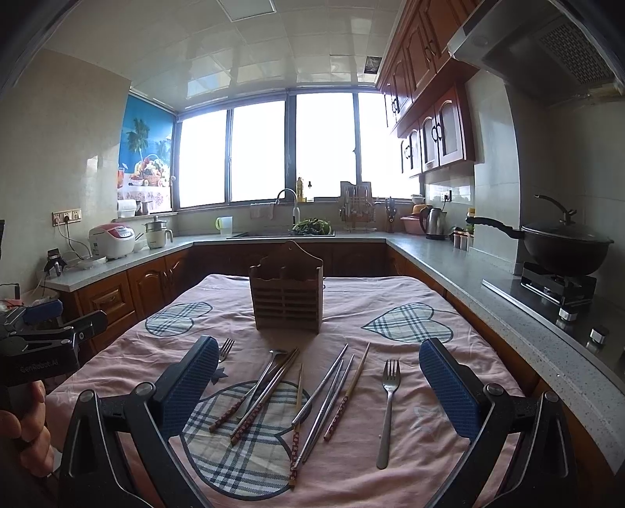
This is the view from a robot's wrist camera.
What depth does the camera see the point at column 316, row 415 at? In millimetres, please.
around 268 mm
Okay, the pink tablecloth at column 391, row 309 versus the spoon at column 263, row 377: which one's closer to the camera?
the spoon
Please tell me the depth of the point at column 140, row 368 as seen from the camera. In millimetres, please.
around 319 mm
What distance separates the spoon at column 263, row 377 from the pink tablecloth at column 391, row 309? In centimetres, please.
around 37.6 cm
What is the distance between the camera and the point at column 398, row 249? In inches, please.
around 48.1 in
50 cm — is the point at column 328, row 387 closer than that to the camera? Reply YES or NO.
YES
